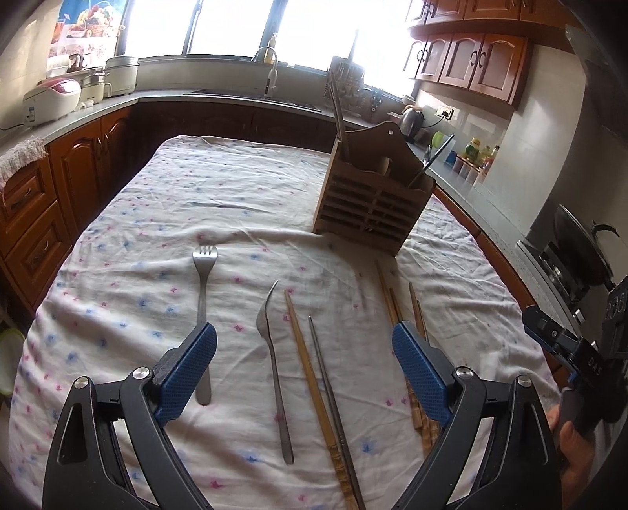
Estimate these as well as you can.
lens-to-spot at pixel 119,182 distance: 1025 millimetres
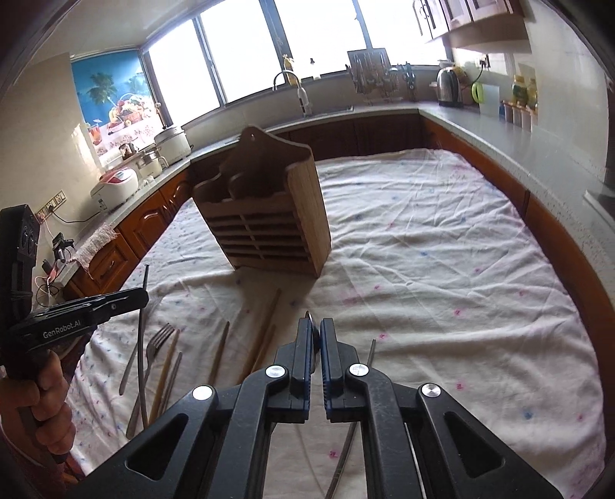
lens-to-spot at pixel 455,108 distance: 839 millimetres
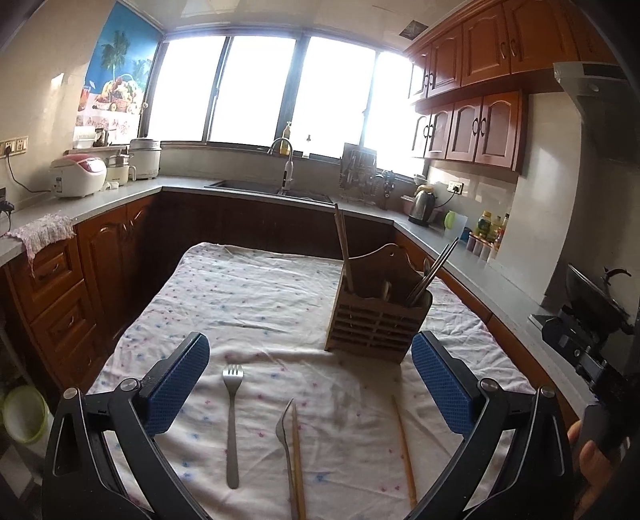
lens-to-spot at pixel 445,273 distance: 843 millimetres
